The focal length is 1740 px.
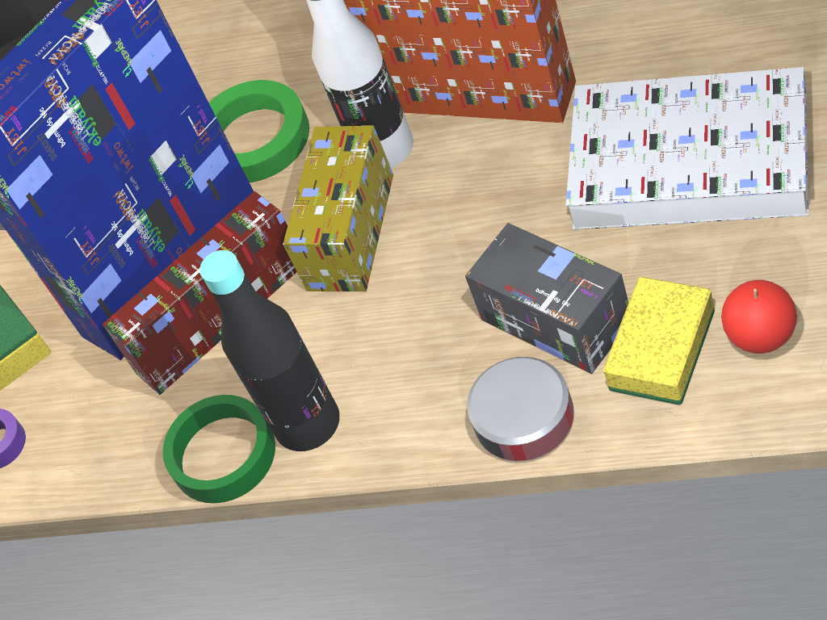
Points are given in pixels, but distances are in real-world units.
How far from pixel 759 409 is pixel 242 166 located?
0.559 metres

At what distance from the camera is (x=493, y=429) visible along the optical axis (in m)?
1.414

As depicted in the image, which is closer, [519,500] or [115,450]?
[115,450]

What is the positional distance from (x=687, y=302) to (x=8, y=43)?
0.847 meters

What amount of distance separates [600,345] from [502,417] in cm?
10.8

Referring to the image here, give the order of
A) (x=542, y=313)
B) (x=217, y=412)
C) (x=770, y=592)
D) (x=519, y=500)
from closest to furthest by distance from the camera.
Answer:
(x=542, y=313), (x=217, y=412), (x=770, y=592), (x=519, y=500)

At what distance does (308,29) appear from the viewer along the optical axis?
1.787 m

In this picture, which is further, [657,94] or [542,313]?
[657,94]

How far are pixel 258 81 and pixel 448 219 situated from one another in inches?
10.54

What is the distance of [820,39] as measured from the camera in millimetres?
1610

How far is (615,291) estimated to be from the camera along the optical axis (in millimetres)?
1435

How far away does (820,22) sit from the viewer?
63.89 inches

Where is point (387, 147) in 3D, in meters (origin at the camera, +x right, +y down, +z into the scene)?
(-0.025, -0.152, 1.627)

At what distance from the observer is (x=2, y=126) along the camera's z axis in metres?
1.368

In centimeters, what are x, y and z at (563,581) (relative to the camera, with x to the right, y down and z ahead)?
(19.1, 34.7, 221.7)

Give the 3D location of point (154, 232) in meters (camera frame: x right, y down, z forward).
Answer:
(-0.233, -0.069, 1.561)

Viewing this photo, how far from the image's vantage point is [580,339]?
4.662 ft

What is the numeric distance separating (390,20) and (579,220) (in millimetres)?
251

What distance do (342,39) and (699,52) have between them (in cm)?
35.2

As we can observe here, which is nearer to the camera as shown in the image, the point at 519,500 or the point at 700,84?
the point at 700,84

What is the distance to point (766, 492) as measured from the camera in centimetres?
221.9

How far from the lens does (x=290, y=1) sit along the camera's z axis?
1.818 meters

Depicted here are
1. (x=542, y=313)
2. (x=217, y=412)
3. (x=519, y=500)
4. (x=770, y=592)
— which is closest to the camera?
(x=542, y=313)
